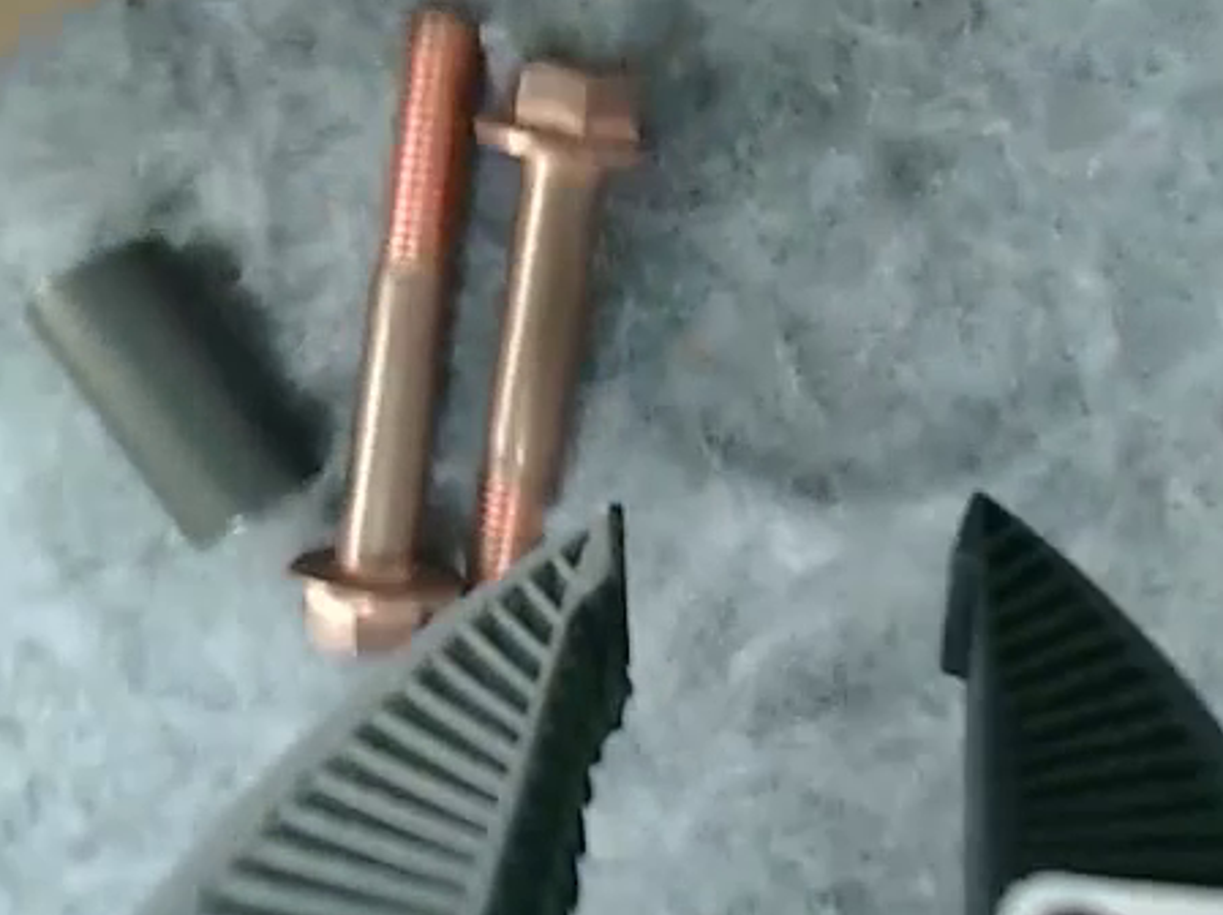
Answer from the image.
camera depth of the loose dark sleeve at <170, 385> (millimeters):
145
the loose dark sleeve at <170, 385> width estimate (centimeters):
2
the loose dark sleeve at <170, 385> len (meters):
0.04
